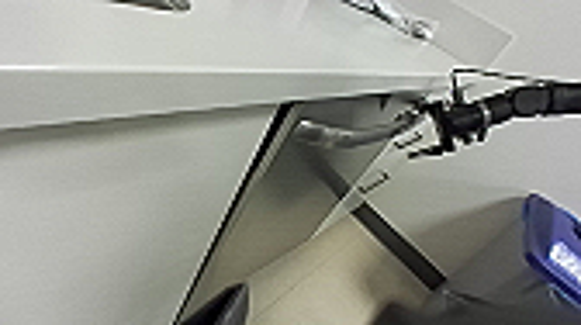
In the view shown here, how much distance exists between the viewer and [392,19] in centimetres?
107.9

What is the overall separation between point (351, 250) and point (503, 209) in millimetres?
645

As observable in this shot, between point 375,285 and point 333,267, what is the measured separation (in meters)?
0.207

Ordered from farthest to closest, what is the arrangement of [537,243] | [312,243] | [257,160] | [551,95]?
[312,243], [537,243], [551,95], [257,160]

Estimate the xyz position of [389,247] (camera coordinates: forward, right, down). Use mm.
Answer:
(1576, 495, 425)

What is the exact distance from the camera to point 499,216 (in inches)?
49.12

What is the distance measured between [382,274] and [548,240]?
73.9cm

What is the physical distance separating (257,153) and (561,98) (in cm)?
65.0

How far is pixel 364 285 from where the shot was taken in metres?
1.351

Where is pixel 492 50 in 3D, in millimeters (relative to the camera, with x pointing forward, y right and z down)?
(1142, 737, -411)

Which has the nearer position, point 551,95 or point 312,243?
point 551,95

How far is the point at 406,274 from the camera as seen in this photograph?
1.512m

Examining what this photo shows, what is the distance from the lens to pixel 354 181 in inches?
41.03

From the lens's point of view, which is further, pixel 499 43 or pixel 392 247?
pixel 392 247

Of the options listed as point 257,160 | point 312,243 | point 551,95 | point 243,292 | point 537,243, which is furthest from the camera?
point 312,243

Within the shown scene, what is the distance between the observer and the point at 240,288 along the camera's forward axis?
0.145 metres

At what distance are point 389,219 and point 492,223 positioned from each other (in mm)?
435

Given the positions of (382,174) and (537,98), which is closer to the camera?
(537,98)

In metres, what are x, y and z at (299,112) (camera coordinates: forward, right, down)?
(0.427, 0.012, -0.068)

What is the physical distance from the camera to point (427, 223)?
1.435 metres

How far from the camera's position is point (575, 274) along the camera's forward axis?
29.43 inches

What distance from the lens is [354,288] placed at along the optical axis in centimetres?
131.0

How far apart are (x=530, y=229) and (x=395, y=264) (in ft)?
2.417
